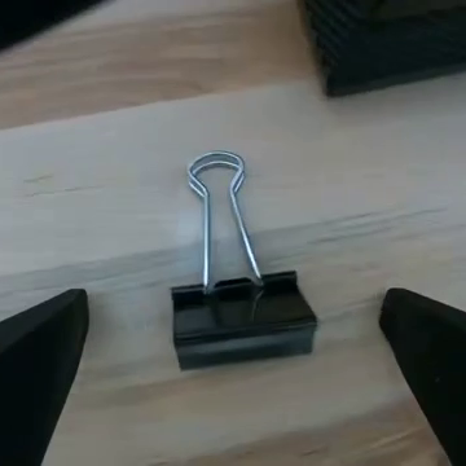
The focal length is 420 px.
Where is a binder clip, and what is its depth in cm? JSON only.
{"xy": [244, 319], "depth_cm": 10.1}
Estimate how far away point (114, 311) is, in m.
0.11
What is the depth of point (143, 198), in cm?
11.8
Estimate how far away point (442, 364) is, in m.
0.09
